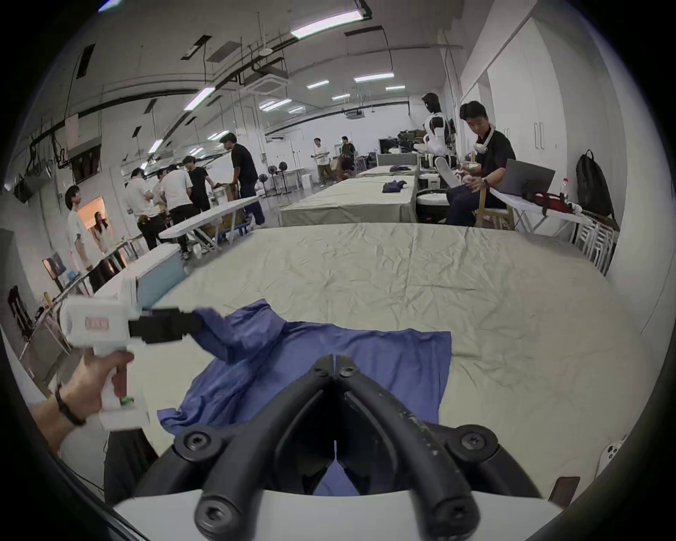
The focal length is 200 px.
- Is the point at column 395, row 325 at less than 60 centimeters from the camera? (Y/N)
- Y
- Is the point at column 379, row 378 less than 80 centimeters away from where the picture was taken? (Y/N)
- Y
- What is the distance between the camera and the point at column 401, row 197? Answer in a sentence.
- The z-distance from the camera to the point at column 401, row 197 is 146.7 centimeters.
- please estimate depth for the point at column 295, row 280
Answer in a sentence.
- From the lens, the point at column 295, row 280 is about 65.9 centimeters away.
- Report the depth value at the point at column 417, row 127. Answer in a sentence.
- The z-distance from the camera to the point at column 417, row 127 is 578.7 centimeters.
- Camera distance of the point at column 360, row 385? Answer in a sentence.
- Measured from the camera, the point at column 360, row 385 is 7.5 centimeters away.
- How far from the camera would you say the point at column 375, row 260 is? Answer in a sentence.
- The distance from the camera to the point at column 375, row 260 is 69.1 centimeters.
